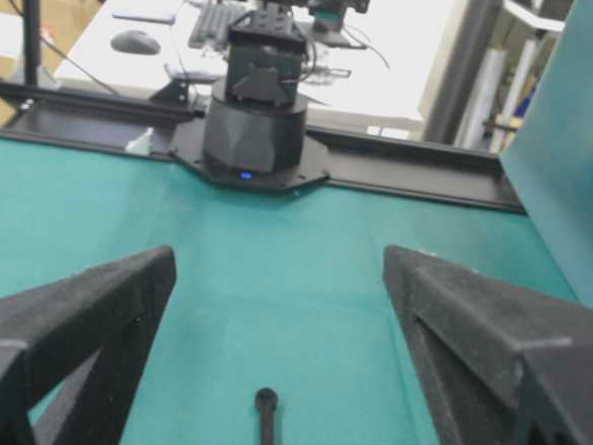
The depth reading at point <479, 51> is 270 cm.
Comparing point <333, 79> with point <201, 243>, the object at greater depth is point <333, 79>.
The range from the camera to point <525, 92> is 268 cm.
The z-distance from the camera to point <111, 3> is 158 cm.
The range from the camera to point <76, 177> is 75 cm.
